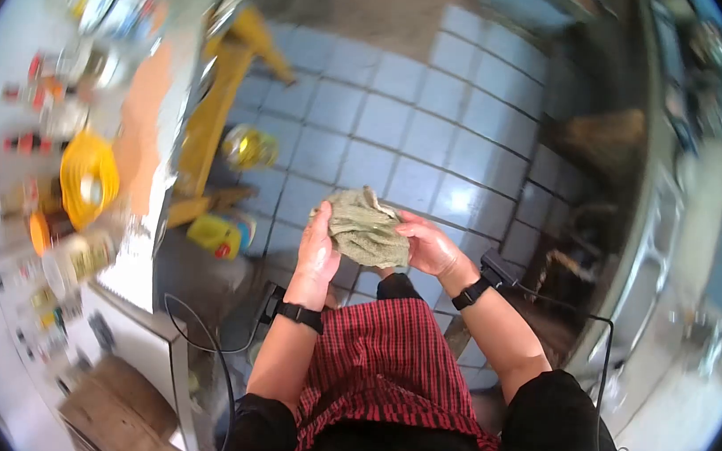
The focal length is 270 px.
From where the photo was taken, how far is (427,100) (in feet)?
3.523

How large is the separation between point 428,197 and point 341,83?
62.5 cm

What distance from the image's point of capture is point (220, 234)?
893mm

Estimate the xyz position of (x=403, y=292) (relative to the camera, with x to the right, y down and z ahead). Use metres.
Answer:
(0.137, 0.215, 0.852)

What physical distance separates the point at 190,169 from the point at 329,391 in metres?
0.608

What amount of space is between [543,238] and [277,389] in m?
1.466

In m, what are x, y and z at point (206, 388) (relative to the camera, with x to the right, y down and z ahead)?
(-0.671, 0.719, 0.893)

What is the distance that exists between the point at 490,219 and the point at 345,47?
1041 mm

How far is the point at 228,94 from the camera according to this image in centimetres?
53.4

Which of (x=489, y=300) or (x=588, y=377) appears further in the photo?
(x=588, y=377)

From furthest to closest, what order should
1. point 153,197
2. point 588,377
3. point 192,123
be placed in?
point 588,377 > point 192,123 > point 153,197

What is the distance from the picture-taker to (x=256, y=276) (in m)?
1.174

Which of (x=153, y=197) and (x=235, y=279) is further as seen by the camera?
(x=235, y=279)

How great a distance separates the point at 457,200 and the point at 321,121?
69.6cm

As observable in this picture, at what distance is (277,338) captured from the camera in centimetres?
36.7

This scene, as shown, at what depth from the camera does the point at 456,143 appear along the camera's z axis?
3.648 feet

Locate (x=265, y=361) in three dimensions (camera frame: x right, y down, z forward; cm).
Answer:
(-14.1, 20.2, 34.8)

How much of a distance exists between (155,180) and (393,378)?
66.7 centimetres

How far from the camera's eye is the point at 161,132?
36.8cm

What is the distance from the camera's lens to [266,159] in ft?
3.347

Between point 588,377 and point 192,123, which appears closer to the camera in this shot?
point 192,123

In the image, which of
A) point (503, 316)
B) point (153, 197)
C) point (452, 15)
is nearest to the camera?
point (503, 316)

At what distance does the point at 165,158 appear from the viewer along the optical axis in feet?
1.241
